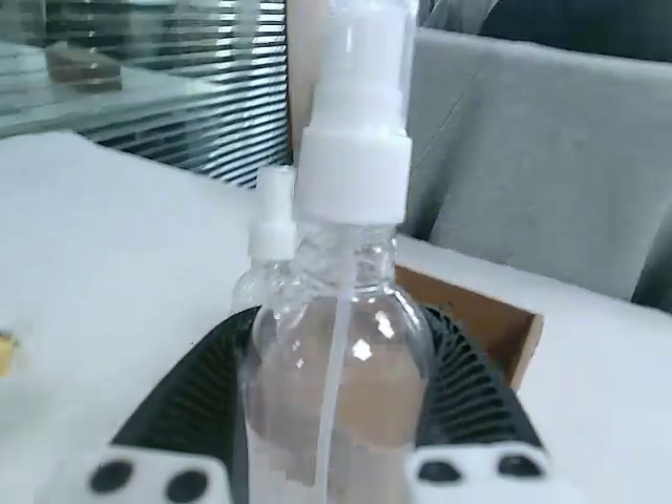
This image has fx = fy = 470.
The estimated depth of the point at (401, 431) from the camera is 4 inches.
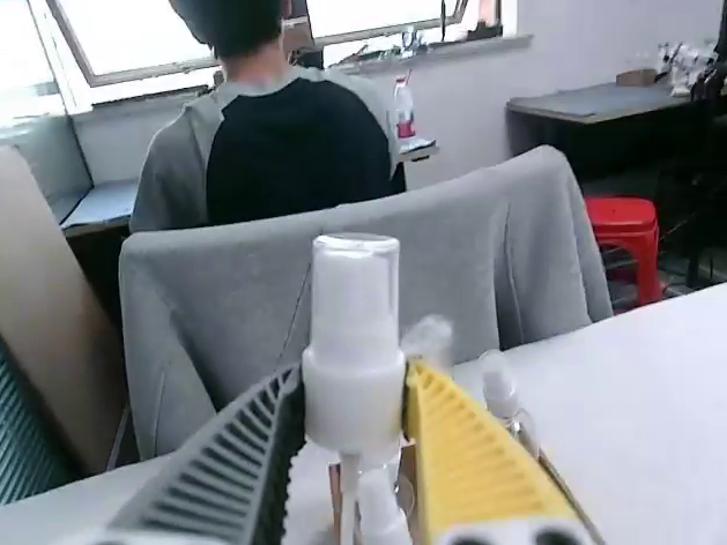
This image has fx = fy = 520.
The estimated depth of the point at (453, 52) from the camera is 83 inches.
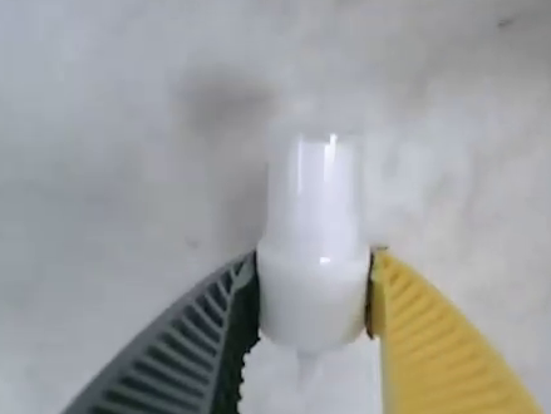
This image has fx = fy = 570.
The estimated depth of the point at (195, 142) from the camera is 6 inches.
